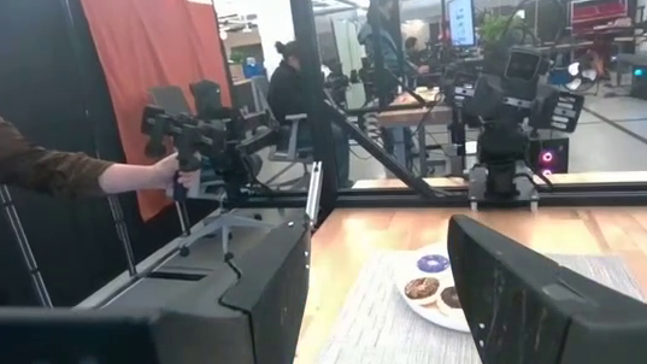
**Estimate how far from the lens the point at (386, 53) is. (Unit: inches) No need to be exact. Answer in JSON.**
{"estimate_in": 101}

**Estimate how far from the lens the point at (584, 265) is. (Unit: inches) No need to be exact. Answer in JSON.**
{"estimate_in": 21}

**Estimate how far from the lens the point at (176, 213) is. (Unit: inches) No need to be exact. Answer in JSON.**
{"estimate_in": 116}

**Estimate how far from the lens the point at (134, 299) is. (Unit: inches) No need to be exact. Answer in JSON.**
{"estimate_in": 90}

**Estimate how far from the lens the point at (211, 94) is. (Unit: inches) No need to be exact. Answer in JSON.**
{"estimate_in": 34}

